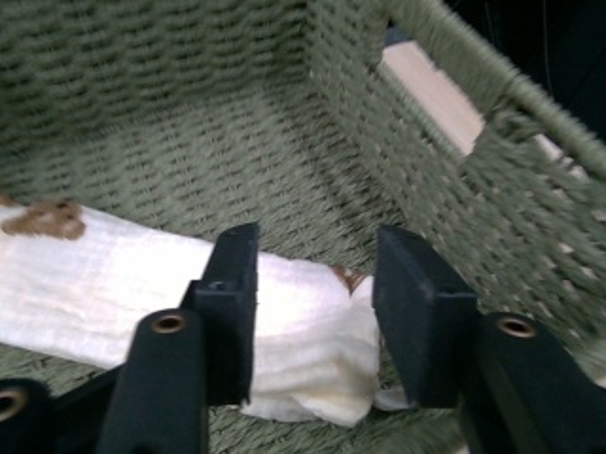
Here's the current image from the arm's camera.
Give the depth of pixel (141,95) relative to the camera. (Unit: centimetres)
27.2
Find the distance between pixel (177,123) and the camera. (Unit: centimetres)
28.7
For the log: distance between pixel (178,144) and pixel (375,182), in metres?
0.134
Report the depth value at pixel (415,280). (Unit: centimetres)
8.0
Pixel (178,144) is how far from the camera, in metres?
0.276
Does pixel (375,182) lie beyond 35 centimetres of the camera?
No
